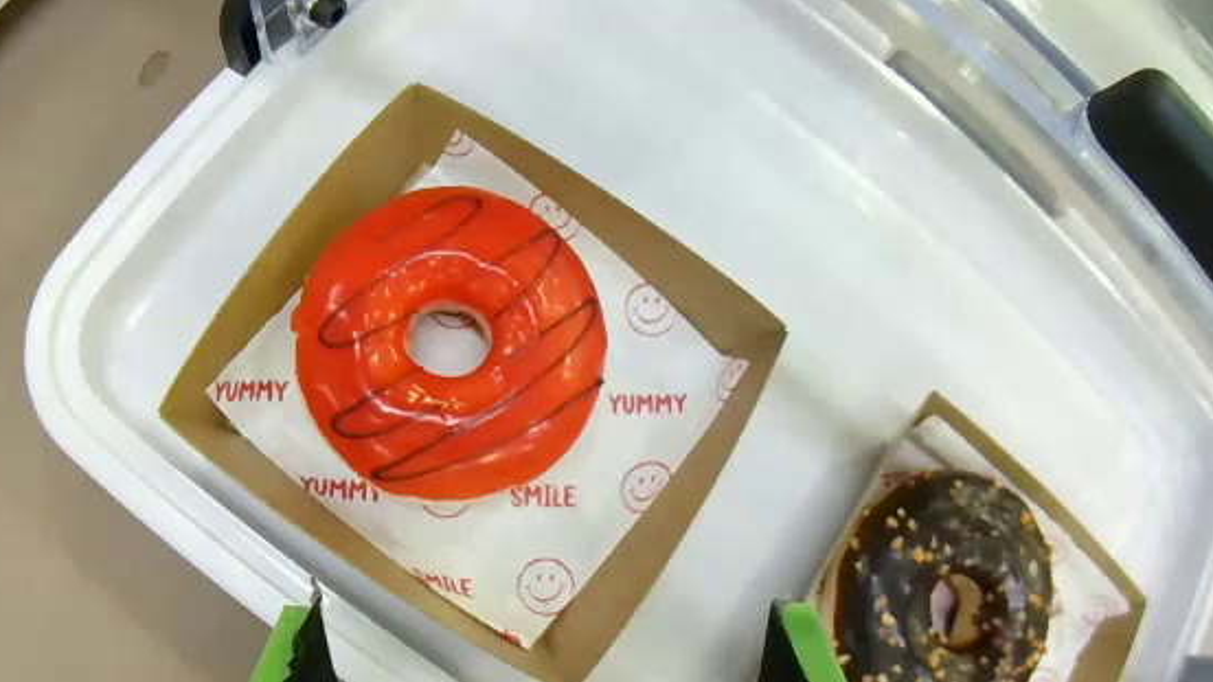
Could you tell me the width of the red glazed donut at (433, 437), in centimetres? About 8.8 cm.
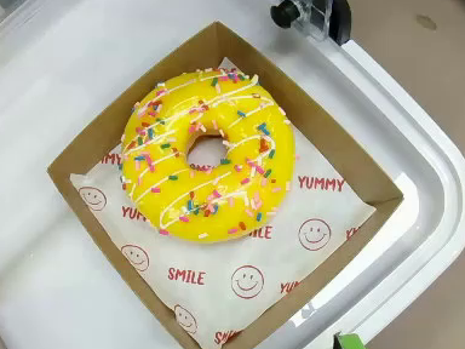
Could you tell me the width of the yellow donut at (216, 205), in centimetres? About 8.7 cm.
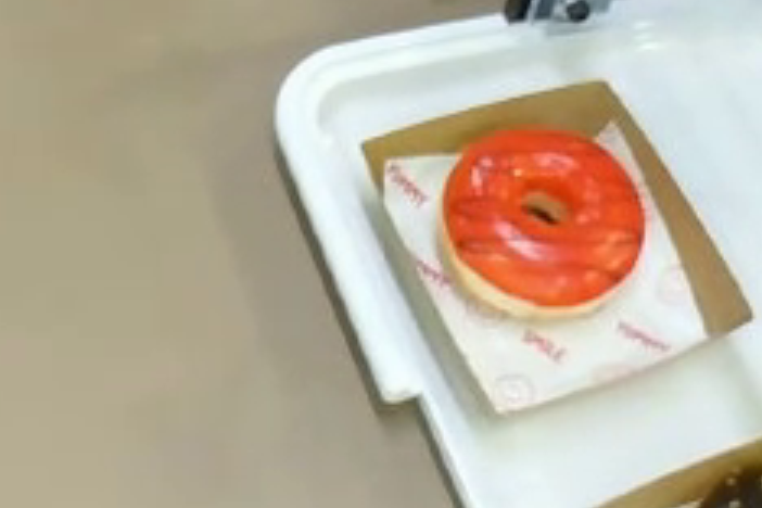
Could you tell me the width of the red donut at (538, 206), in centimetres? About 8.7 cm.
